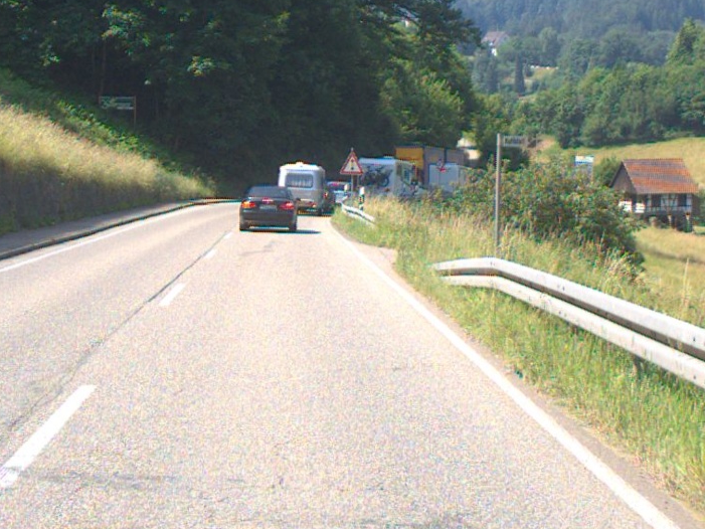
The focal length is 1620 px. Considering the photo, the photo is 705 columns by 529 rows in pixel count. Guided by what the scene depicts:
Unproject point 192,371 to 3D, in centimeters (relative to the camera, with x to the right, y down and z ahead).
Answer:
(-132, 84, 1336)

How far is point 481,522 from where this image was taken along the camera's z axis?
7.67 meters

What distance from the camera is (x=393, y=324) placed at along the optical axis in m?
18.0

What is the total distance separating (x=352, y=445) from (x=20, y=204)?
110 ft

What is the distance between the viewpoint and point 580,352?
1231 cm

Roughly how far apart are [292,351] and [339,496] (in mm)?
6839

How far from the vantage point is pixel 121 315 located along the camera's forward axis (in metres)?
18.6

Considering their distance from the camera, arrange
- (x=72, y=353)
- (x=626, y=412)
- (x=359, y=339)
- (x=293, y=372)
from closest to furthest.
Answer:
(x=626, y=412)
(x=293, y=372)
(x=72, y=353)
(x=359, y=339)

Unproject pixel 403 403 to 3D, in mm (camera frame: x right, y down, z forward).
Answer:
(358, 934, 11593)

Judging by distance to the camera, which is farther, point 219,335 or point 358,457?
point 219,335

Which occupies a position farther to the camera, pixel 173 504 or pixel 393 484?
pixel 393 484

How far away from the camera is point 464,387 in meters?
12.6

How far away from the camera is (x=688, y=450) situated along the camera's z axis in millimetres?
8785

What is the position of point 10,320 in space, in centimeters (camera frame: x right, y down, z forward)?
(-379, 60, 1784)

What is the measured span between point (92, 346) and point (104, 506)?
24.2 ft

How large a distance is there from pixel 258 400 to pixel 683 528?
14.7ft

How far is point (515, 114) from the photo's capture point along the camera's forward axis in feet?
76.9

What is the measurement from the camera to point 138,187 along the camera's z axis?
72.7 metres

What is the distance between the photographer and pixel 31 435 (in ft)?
32.0

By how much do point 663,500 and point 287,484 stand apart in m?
1.89

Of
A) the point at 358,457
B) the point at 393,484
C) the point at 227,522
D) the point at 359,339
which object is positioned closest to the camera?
the point at 227,522

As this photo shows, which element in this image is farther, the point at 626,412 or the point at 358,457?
the point at 626,412

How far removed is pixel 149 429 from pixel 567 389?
3.34 meters
